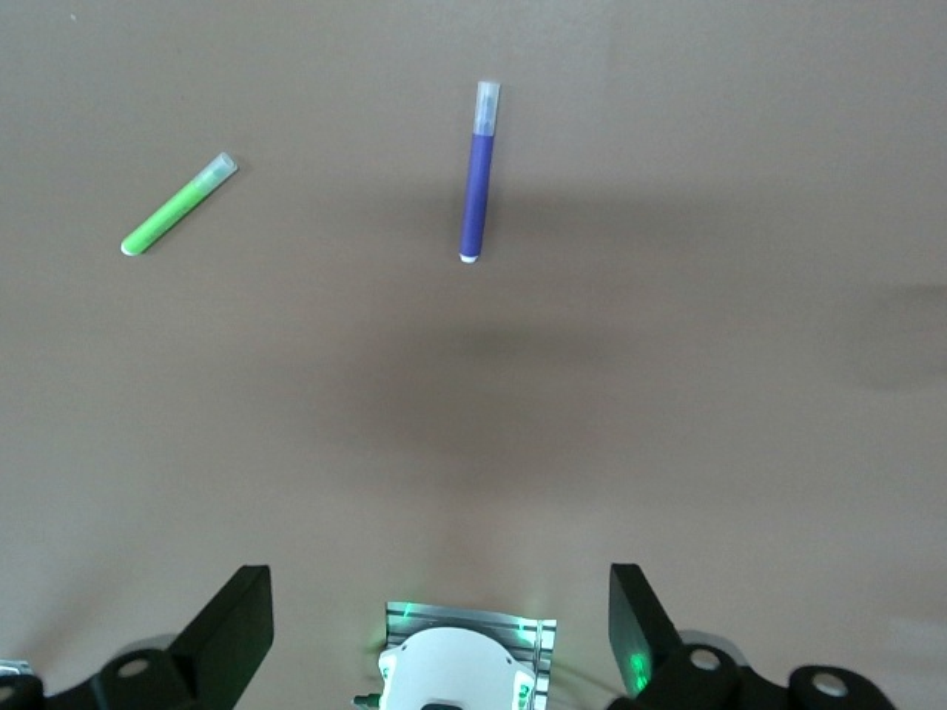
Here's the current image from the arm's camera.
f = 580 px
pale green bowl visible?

no

